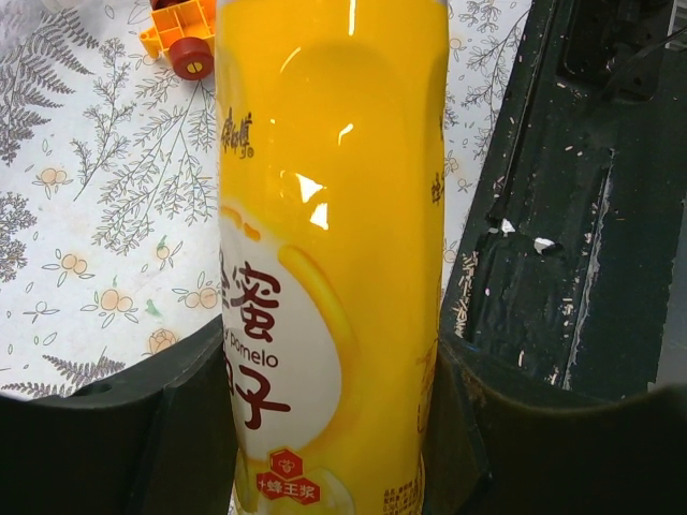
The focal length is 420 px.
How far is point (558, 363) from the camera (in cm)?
26.5
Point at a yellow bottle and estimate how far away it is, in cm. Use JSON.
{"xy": [330, 85], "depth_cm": 6.6}
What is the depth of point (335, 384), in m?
0.081
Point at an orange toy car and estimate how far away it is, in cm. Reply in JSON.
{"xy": [179, 34], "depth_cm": 27.5}
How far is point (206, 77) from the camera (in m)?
0.292
